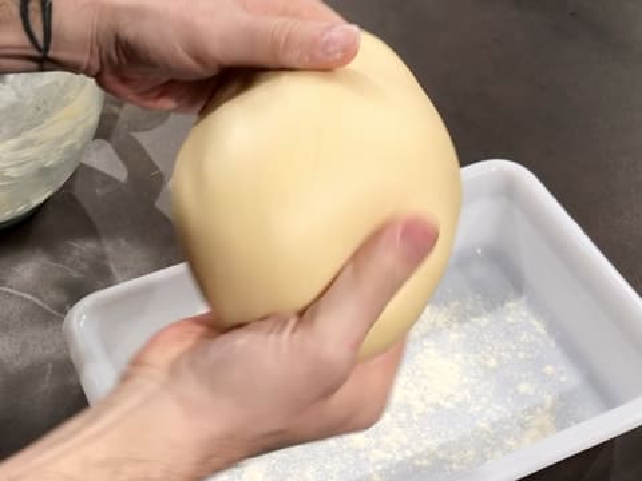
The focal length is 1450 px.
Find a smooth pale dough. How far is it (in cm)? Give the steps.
Location: (312, 186)
Edges: (186, 255), (438, 114)
Size in the image = √((438 − 186)² + (255 − 114)²) = 289 px
Real size ≈ 13.5 cm
Distance from the camera = focal length × real size / size in the image = 1450 × 13.5 / 289 = 67.7 cm
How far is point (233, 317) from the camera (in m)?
0.699
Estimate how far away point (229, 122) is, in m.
0.684
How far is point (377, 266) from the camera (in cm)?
65.6
